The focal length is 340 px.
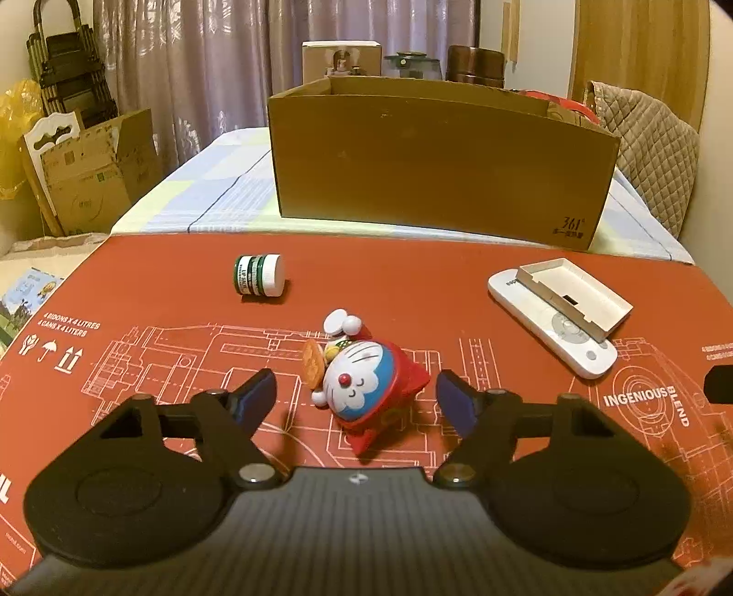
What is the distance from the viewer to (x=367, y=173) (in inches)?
11.91

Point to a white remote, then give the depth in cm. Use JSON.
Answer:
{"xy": [550, 335], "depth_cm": 20.2}

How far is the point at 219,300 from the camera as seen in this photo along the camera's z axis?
0.252 metres

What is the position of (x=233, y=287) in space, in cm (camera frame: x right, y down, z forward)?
(-10.1, -0.4, 26.5)

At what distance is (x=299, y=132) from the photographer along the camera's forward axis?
0.287 metres

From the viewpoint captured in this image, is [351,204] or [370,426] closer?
[370,426]

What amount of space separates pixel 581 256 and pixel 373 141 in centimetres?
23.9

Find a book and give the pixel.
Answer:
(23, 298)

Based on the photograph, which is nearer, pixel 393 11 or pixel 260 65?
pixel 393 11

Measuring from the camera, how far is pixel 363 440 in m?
0.151

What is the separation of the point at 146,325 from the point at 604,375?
1.114 feet

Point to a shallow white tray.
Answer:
(575,298)

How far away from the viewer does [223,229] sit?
336mm

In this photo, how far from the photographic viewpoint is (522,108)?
398mm

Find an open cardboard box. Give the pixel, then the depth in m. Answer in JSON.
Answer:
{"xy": [435, 156], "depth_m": 0.280}

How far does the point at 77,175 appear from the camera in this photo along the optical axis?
815 millimetres

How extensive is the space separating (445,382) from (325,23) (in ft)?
5.013

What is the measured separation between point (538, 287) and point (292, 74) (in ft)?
4.630

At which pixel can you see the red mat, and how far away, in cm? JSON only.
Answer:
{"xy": [138, 349], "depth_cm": 20.9}

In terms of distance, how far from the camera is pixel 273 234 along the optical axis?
329mm

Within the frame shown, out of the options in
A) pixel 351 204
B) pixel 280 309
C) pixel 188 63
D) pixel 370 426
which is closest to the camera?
pixel 370 426

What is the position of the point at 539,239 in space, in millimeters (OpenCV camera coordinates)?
(185, -53, 312)
